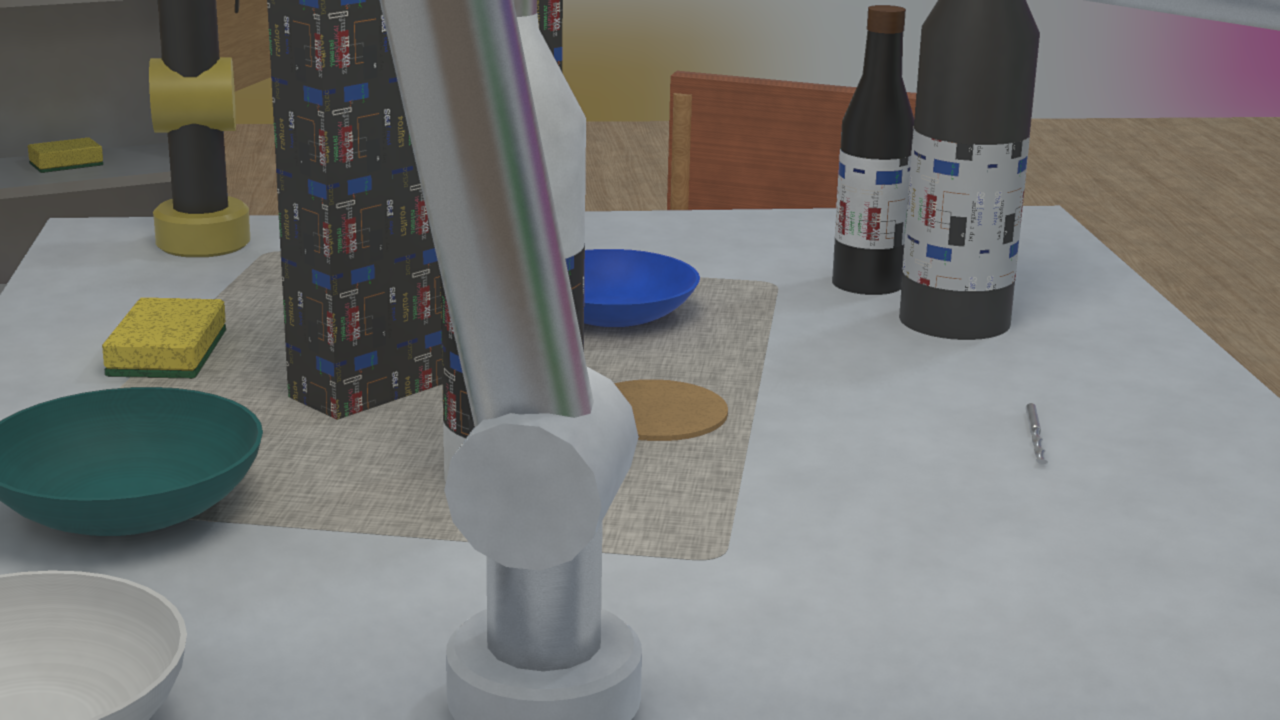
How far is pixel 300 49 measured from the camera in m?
1.164

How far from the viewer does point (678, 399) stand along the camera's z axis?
1.279 metres

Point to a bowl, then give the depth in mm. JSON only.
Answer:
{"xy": [124, 458], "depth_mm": 1156}

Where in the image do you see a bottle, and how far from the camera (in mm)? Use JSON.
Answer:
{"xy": [875, 165], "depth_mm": 1469}

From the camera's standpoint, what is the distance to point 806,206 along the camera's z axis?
2688mm

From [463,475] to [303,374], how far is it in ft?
1.474

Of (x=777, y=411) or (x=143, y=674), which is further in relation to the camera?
(x=777, y=411)

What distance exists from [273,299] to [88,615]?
1.845ft

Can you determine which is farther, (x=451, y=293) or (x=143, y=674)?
(x=143, y=674)

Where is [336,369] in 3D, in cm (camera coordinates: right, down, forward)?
(-20.4, 0.6, 122.9)

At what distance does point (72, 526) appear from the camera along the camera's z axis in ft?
3.403

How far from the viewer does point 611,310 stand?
1382mm

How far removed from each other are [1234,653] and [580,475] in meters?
0.392

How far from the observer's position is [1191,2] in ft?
2.383

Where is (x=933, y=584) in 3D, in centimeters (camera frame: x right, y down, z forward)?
(16.7, 12.8, 104.2)

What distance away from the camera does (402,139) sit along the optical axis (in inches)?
47.92

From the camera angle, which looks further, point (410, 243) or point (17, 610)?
point (410, 243)

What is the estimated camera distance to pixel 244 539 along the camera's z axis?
1.076m

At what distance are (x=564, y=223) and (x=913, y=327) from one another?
0.444 meters
